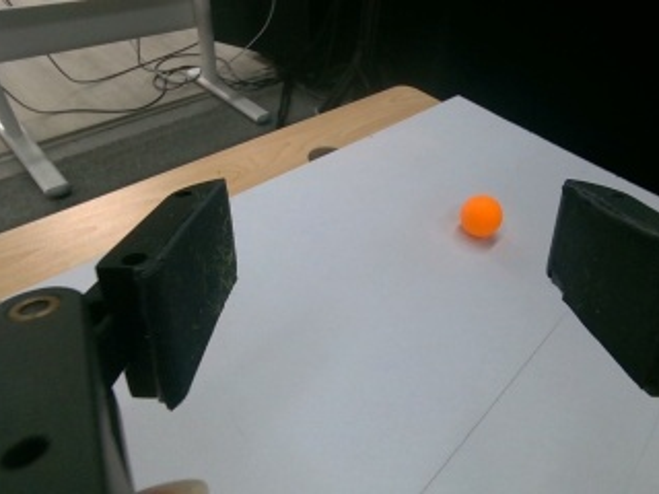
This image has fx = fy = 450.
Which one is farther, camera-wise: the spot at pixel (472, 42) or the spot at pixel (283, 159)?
From the camera's viewpoint, the farther of the spot at pixel (472, 42) and the spot at pixel (283, 159) is the spot at pixel (472, 42).
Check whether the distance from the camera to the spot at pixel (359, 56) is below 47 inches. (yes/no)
No.
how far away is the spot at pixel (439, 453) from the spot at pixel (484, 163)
The estimated distance from the spot at pixel (439, 453) to the spot at pixel (484, 163) is 14 inches.
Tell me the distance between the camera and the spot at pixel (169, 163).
From the lens, the spot at pixel (169, 163) is about 65 inches away.
